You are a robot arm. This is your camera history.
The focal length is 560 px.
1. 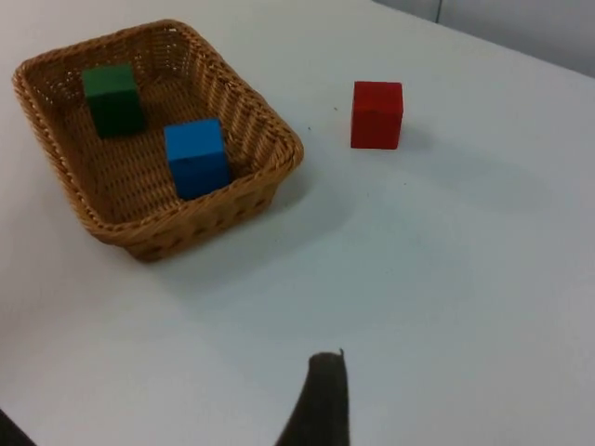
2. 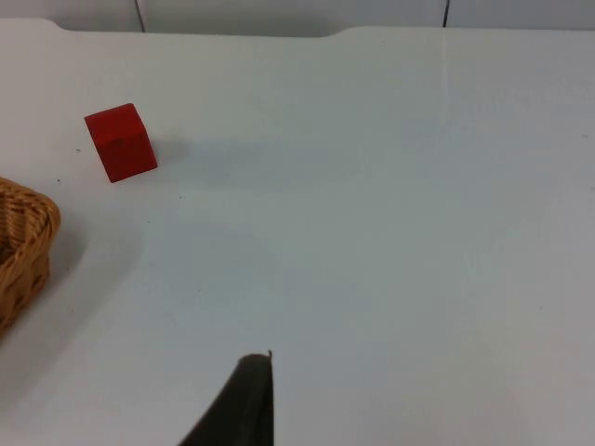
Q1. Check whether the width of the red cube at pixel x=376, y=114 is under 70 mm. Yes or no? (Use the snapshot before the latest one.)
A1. Yes.

